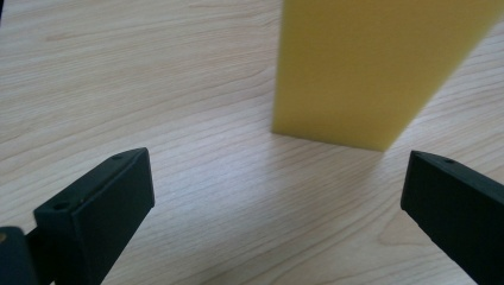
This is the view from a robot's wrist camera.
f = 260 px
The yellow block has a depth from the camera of 4.3 in.
